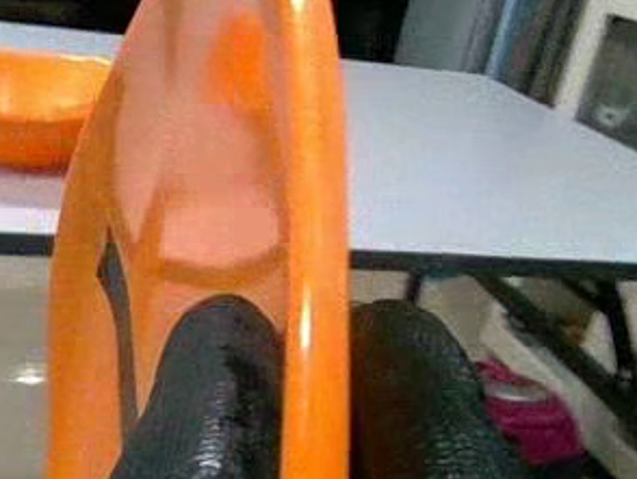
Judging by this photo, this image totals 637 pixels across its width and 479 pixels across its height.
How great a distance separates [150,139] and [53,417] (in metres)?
0.083

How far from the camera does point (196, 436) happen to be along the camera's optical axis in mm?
68

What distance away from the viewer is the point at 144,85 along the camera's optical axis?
6.15 inches

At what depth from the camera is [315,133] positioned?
7.5cm

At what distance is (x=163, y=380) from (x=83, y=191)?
0.389 ft

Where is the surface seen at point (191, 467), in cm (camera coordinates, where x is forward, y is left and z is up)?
(6.5, 1.0, -1.7)

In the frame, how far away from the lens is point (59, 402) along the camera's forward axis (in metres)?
0.203

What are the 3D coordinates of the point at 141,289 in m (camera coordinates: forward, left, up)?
(0.162, 0.033, -0.009)

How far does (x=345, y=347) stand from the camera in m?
0.068

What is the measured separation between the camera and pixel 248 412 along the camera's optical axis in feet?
0.232

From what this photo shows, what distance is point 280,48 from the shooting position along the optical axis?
83 mm

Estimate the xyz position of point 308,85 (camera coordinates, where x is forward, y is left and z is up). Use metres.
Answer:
(0.077, 0.001, 0.013)

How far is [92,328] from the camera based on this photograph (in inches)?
7.54

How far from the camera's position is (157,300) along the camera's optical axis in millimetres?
153
